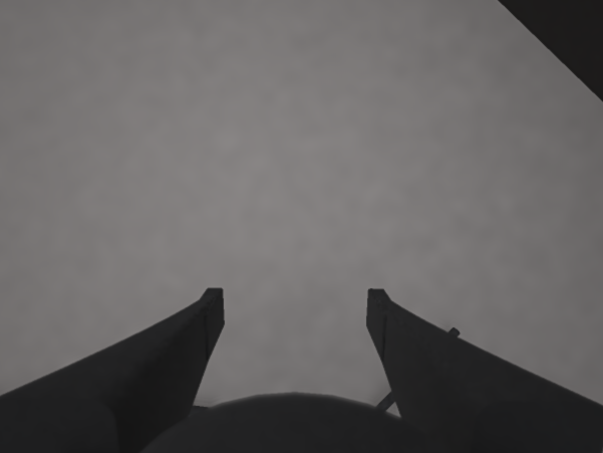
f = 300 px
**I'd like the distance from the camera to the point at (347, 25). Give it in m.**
0.221 metres

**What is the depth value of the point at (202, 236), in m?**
0.176 metres

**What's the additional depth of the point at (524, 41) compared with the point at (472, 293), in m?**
0.049 metres

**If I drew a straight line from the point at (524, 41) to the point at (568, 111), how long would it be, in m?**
0.063 metres

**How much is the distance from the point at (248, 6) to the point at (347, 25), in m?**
0.075 metres

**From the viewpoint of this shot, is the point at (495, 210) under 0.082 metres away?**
No

